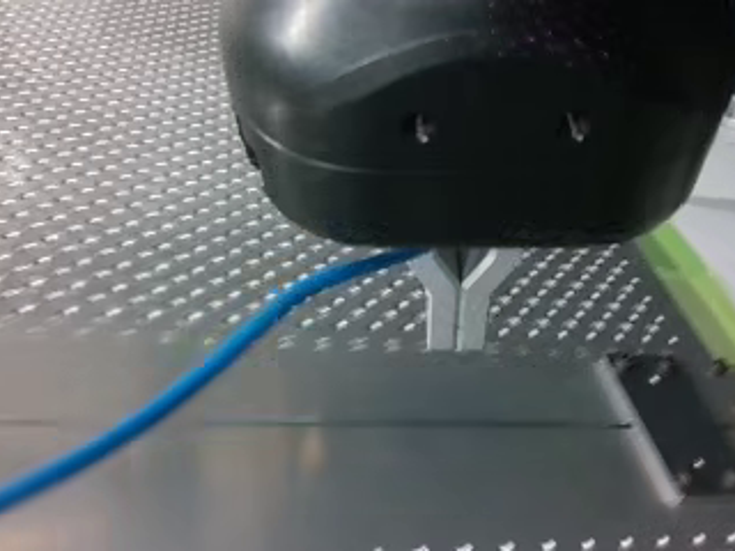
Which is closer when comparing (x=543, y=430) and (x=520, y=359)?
(x=543, y=430)

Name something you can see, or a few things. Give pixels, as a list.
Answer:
- blue cable [187, 379]

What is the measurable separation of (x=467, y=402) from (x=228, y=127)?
0.989ft

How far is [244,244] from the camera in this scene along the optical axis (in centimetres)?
43.5

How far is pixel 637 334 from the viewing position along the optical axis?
0.441 metres

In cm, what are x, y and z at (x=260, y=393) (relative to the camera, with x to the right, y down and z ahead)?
(-5.2, 5.8, 34.3)

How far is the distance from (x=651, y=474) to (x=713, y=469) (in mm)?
36

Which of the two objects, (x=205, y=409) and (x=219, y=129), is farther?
(x=219, y=129)

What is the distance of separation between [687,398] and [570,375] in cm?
7.0

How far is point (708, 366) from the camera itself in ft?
1.402

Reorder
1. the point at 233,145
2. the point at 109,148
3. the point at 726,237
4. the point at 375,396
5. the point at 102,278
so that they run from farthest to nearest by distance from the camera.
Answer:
1. the point at 726,237
2. the point at 233,145
3. the point at 109,148
4. the point at 102,278
5. the point at 375,396

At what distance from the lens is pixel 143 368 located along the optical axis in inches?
13.45

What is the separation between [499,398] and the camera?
0.371 m

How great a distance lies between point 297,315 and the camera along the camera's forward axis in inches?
15.47

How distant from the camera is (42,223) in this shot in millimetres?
413

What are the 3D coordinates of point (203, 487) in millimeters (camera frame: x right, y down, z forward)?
(-69, 90, 296)

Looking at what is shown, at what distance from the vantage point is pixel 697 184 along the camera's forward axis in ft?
2.128

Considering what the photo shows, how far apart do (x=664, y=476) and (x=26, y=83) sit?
507mm
